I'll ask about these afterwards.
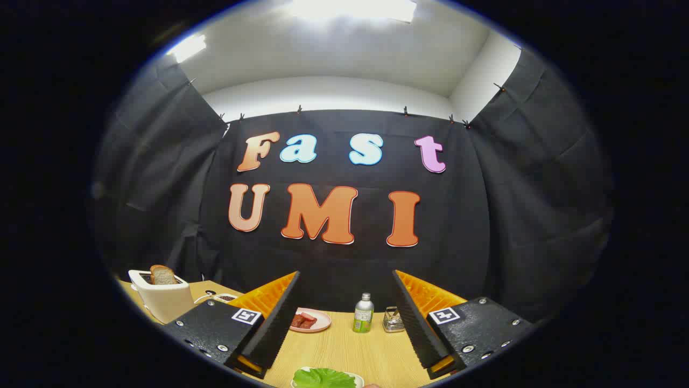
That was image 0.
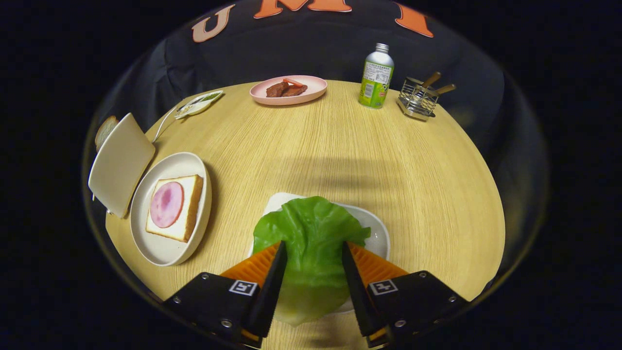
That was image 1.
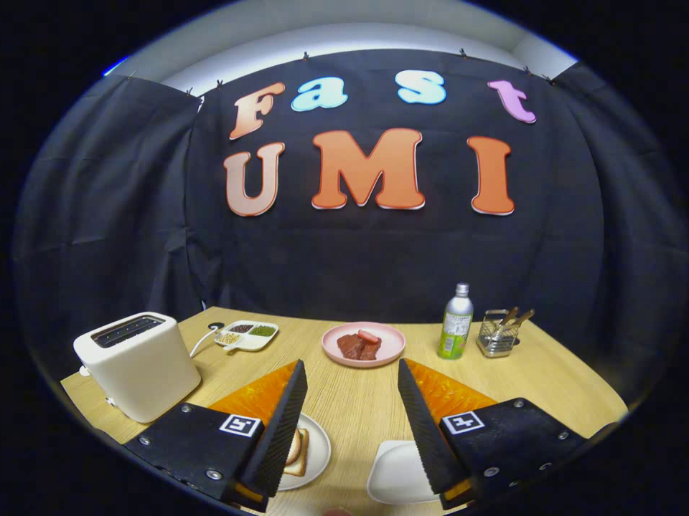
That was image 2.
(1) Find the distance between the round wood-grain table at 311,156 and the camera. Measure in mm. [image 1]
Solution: 238
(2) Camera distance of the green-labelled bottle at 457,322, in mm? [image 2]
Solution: 422
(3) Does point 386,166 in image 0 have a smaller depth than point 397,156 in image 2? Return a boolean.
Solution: false
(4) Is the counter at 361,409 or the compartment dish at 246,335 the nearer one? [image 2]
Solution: counter
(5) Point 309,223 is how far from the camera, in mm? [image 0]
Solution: 866
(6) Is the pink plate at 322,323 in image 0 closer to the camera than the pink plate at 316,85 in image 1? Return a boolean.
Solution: false
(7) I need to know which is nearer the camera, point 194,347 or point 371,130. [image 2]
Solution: point 194,347
